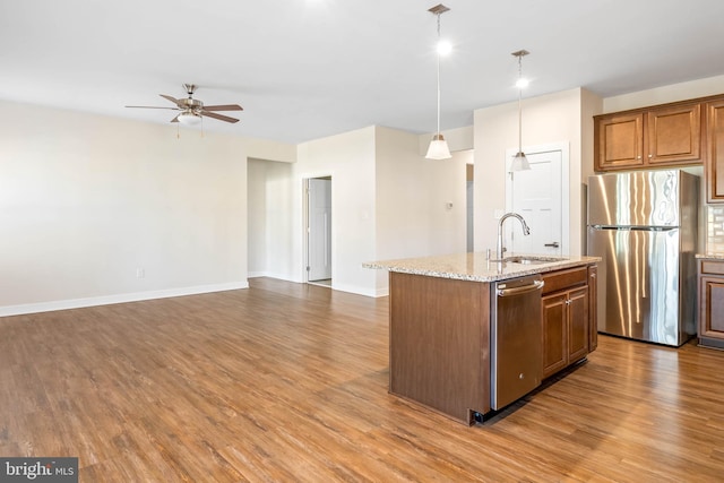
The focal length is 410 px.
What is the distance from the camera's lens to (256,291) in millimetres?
6945

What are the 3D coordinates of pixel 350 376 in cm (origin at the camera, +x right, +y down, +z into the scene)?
(-9, 102, 309)

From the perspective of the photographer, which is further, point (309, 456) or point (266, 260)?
point (266, 260)

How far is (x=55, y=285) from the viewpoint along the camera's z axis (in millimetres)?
5426

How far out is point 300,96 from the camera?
16.0 feet

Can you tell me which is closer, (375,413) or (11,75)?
(375,413)

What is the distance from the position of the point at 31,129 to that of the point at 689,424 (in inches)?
282

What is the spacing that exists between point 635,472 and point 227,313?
447cm

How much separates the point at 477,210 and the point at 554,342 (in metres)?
2.75

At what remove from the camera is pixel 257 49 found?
3545mm

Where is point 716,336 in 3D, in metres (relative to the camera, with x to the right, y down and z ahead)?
(3.27, 0.88, 3.76)

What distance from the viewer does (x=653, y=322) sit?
3.91 m

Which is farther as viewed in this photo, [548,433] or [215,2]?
[215,2]

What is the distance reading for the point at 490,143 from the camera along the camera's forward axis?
520 centimetres

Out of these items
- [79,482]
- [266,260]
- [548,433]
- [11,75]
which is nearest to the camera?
[79,482]

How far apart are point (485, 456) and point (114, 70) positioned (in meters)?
4.57

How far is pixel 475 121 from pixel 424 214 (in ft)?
6.78

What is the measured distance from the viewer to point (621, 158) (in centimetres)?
446

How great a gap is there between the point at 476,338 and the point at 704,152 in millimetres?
3415

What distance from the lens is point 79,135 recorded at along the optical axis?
5.56m

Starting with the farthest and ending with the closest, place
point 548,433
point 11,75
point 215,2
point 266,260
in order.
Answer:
point 266,260 > point 11,75 > point 215,2 > point 548,433

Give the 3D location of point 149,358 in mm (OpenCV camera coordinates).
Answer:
(-1825, 1002, 3508)

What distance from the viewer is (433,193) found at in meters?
7.20
